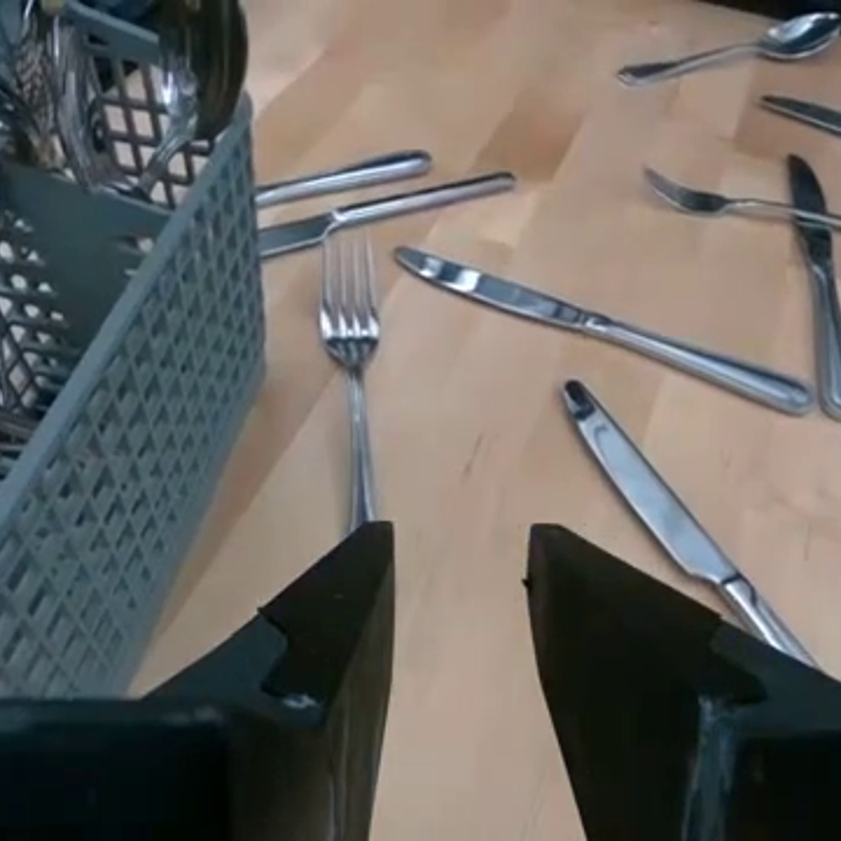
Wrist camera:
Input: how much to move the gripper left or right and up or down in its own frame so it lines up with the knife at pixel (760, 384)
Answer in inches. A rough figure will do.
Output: 7 inches right; 2 inches down
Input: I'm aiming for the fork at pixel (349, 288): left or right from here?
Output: Left
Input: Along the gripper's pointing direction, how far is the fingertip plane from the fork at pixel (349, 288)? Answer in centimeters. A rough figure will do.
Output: Roughly 29 centimeters
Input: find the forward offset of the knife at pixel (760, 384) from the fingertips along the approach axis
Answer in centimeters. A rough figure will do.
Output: Roughly 25 centimeters
